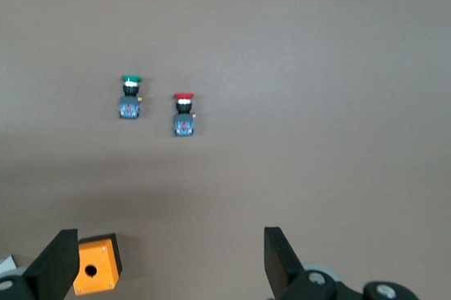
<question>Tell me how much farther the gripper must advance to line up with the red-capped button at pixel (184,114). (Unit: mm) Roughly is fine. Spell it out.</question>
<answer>Four hundred twenty-two millimetres</answer>
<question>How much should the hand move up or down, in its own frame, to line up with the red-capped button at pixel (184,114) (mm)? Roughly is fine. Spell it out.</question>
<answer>Up twenty millimetres</answer>
